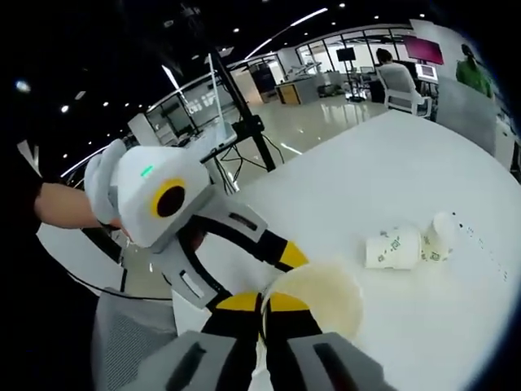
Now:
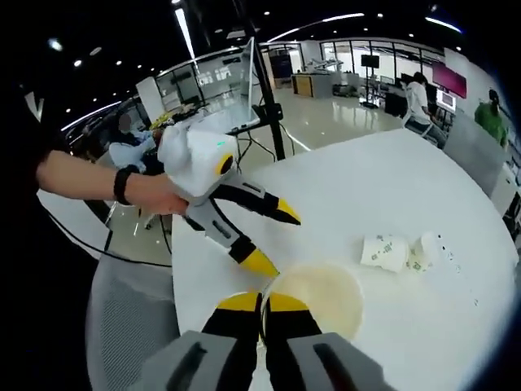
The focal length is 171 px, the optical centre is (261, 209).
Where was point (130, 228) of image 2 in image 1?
[145, 264]
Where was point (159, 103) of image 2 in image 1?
[154, 138]
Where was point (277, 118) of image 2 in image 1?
[258, 130]
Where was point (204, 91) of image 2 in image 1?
[195, 119]
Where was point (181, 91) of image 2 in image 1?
[173, 123]
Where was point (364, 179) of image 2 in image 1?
[359, 172]
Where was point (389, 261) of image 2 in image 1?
[400, 258]
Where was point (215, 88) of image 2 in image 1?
[205, 114]
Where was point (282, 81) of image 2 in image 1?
[269, 94]
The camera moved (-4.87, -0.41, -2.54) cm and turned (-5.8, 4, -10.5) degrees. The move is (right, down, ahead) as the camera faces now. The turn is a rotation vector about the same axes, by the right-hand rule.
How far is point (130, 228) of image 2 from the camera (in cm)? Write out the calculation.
Same point in image 1: (145, 264)
Lens distortion: too large to triangulate
Depth ≈ 179.5 cm
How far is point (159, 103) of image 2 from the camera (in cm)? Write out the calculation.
Same point in image 1: (154, 138)
Lens distortion: too large to triangulate
Depth ≈ 396.9 cm
